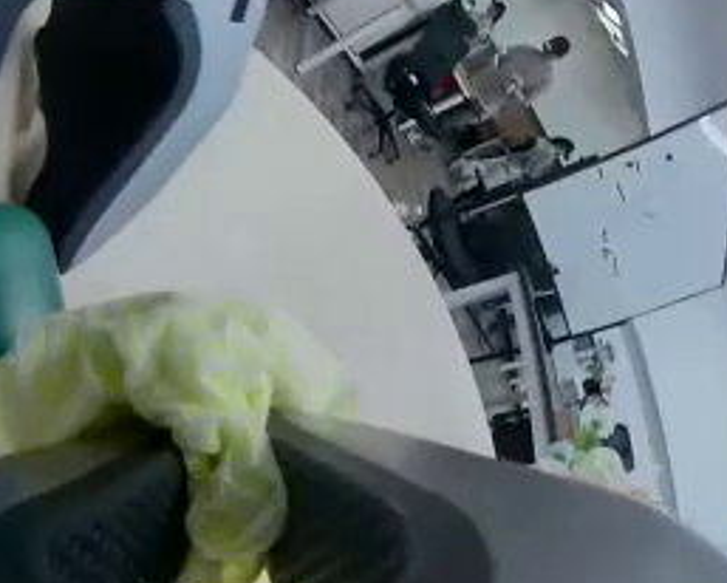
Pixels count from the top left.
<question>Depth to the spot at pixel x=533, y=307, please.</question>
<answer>Approx. 169.5 centimetres</answer>
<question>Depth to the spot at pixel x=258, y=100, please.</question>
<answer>Approx. 29.4 centimetres</answer>
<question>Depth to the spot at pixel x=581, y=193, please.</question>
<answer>Approx. 174.0 centimetres</answer>
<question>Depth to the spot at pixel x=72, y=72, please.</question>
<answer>Approx. 10.1 centimetres</answer>
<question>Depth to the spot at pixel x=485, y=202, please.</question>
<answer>Approx. 190.4 centimetres</answer>
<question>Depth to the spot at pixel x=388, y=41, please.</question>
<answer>Approx. 311.9 centimetres</answer>
